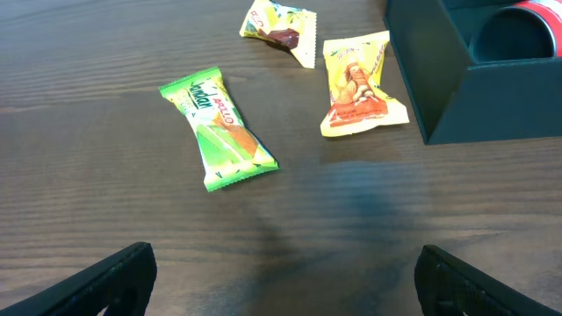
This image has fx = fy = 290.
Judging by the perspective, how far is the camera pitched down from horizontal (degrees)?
56°
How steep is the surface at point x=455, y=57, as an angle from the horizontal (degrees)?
88°
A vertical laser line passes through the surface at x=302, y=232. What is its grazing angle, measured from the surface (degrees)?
90°
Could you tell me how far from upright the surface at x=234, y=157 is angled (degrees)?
75°
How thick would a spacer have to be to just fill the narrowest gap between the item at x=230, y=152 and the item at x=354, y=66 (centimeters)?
4.2 centimetres
